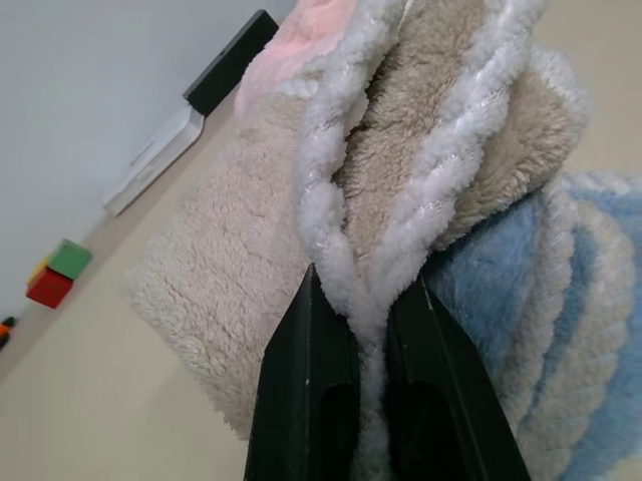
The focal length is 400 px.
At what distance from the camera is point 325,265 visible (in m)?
0.07

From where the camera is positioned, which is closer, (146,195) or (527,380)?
(527,380)

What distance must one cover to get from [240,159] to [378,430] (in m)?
0.09

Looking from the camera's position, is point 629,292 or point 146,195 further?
point 146,195

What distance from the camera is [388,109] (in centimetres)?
8.0

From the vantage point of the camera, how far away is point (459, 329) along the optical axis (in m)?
0.07

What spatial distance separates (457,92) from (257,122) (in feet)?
0.27

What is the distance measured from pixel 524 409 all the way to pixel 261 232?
72 mm

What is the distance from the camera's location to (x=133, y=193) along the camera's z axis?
552 mm

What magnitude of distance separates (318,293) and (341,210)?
0.02 metres

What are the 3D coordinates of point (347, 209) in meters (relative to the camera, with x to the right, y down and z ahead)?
(0.006, -0.006, 0.077)

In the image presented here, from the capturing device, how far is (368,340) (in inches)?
2.66

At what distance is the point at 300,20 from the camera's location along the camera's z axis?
0.872ft

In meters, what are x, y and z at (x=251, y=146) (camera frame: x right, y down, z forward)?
(-0.022, -0.031, 0.133)

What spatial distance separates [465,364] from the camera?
6.3 centimetres

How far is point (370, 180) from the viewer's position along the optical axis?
78mm

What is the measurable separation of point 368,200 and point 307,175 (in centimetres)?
1.3

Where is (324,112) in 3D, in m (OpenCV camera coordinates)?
(0.002, -0.024, 0.076)

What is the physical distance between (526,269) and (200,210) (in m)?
0.09

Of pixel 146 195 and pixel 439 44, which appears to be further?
pixel 146 195

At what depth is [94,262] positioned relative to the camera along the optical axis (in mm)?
559
